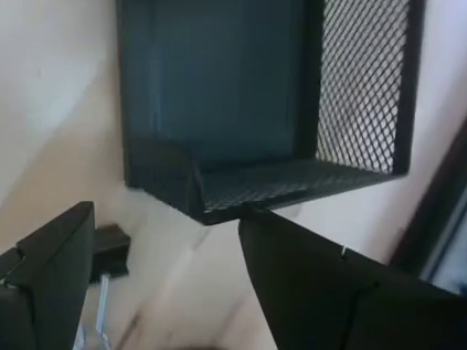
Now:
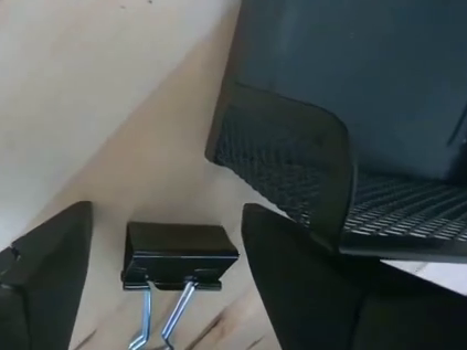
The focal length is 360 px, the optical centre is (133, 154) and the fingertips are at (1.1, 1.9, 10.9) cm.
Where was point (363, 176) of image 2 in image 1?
[235, 168]
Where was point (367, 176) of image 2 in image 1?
[238, 167]
